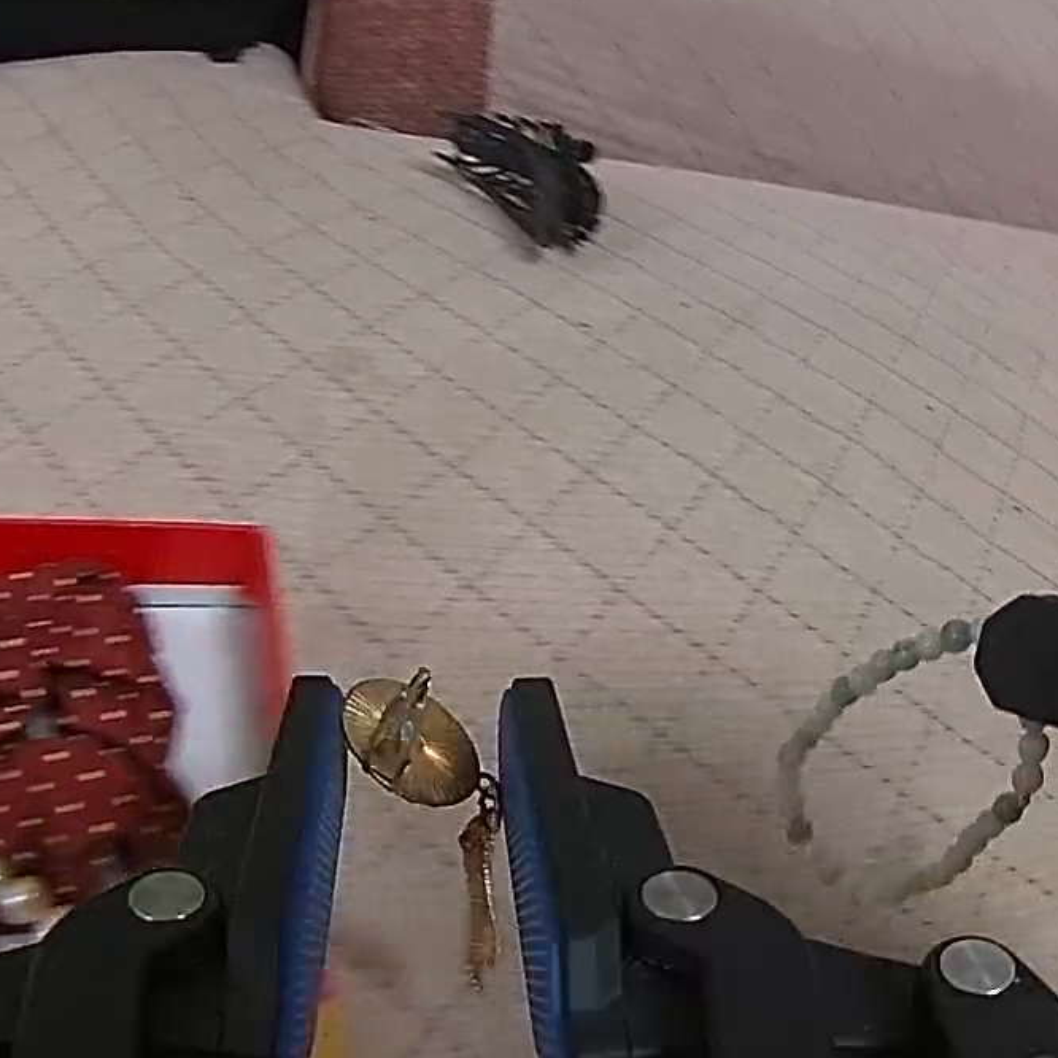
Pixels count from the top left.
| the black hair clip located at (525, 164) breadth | 4.9 centimetres |
